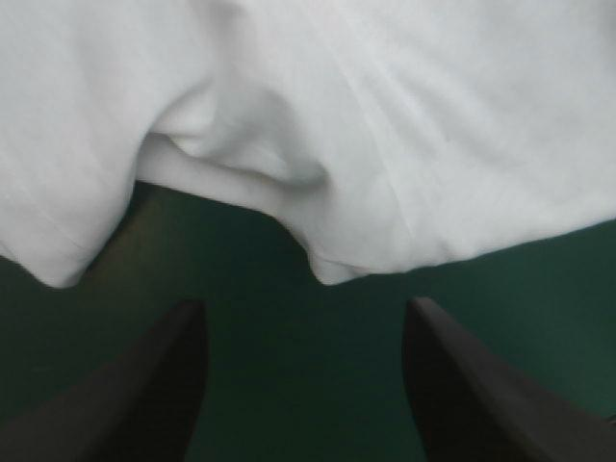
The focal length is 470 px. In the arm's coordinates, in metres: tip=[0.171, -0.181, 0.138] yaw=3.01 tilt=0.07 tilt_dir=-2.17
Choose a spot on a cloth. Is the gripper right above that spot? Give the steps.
Cloth: at (411, 134)
Where the gripper would land: (302, 247)
Offset right in the image ≈ 0.039 m
Offset up in the image ≈ 0.039 m
Image right, in the arm's axes = (cos(yaw), sin(yaw)) = (cos(3.01), sin(3.01)) = (-0.991, 0.131)
Image up, in the arm's axes = (-sin(yaw), cos(yaw)) = (-0.131, -0.991)
Move = offset right × image right + offset up × image up = 0.039 × (-0.991, 0.131) + 0.039 × (-0.131, -0.991) = (-0.044, -0.034) m
Goal = tip + move = (0.171, -0.181) + (-0.044, -0.034) = (0.127, -0.215) m
Length of the move = √((-0.044)² + (-0.034)²) = 0.056 m
Lined up (within 0.02 m)? 0.056 ≥ 0.02, so no
